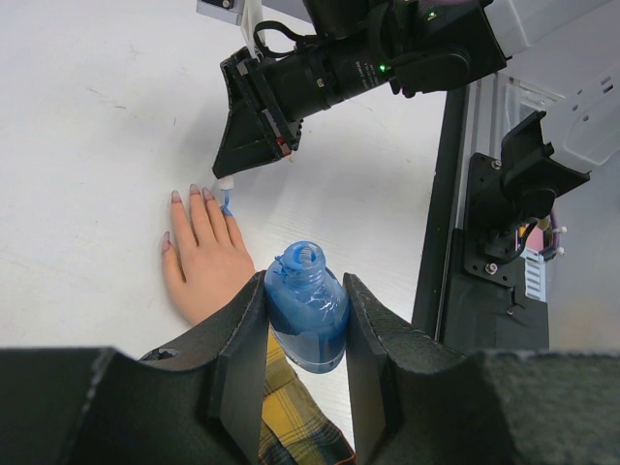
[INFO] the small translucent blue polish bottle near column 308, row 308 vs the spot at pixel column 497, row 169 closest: The small translucent blue polish bottle near column 308, row 308.
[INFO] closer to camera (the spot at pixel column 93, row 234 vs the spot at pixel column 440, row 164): The spot at pixel column 93, row 234.
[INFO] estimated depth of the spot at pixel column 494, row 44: 274 millimeters.
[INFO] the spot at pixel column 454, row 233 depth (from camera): 484 millimeters.
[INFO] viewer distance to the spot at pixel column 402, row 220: 480 millimeters.
